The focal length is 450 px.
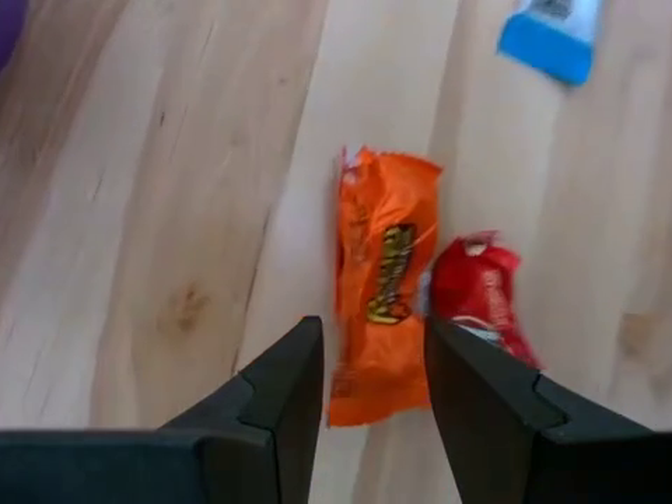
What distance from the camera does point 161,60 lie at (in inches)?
5.23

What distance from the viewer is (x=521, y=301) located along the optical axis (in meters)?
0.158

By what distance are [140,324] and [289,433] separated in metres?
0.081

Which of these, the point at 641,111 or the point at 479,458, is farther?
the point at 641,111

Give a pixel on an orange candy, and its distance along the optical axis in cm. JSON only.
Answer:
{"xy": [384, 308], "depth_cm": 12.8}

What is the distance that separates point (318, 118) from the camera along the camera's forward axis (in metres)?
0.143

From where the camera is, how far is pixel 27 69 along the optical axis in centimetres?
12.4

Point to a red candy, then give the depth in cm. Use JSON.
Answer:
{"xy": [478, 287], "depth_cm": 13.3}

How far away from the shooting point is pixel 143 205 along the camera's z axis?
131 millimetres

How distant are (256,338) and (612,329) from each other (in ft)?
0.425

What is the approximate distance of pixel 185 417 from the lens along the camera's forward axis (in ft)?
0.201

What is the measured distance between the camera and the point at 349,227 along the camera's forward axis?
0.418 ft

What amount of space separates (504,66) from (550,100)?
0.83 inches

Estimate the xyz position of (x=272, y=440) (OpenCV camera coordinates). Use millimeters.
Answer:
(-8, 23, 56)

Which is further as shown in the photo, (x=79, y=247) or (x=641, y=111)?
(x=641, y=111)

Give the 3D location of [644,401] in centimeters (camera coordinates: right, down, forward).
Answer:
(11.7, 5.6, 16.9)

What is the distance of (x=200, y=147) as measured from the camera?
0.135m

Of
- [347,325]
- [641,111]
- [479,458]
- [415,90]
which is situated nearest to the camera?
[479,458]

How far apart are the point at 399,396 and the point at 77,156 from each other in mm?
114
